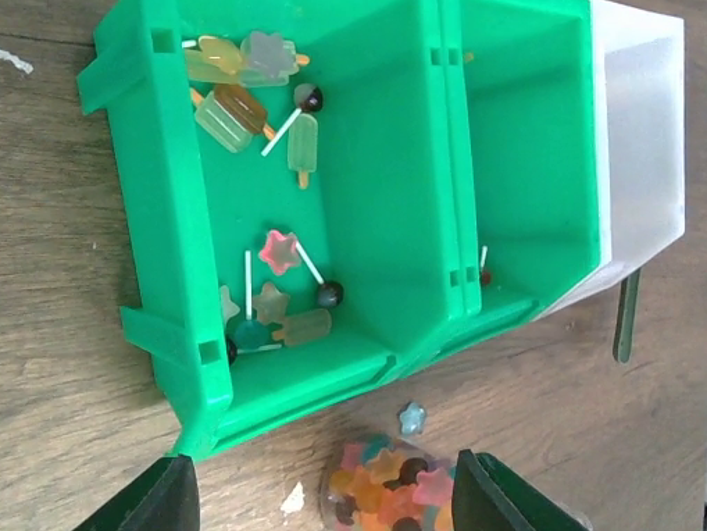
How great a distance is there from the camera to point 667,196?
1.261 ft

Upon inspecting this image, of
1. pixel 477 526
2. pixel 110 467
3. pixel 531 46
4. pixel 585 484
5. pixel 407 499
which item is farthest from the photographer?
pixel 585 484

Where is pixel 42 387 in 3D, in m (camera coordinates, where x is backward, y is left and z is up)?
(-0.200, 0.120, -0.047)

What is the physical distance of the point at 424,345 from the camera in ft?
0.81

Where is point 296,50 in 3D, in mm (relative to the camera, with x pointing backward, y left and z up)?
(-263, 27, 102)

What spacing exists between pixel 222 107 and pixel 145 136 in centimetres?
6.4

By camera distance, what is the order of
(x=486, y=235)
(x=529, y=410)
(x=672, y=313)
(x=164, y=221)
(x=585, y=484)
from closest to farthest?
1. (x=164, y=221)
2. (x=486, y=235)
3. (x=529, y=410)
4. (x=585, y=484)
5. (x=672, y=313)

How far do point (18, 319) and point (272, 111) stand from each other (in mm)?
142

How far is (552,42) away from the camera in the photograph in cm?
30.0

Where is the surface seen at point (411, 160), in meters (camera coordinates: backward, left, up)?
(-0.231, -0.024, 0.044)

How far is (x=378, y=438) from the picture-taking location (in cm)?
29.9

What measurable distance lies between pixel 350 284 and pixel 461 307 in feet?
0.21

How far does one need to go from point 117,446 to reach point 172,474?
0.537 ft

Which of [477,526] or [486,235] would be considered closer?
[477,526]

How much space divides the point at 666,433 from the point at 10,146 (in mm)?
656

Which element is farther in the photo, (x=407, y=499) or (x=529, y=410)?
(x=529, y=410)

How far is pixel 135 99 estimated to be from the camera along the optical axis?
178mm

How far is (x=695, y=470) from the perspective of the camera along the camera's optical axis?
0.67 metres

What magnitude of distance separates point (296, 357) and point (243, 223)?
2.65 inches

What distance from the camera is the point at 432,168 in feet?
0.73

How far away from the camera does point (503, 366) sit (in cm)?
39.6

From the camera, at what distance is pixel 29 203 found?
7.73 inches

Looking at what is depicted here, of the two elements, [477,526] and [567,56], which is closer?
[477,526]
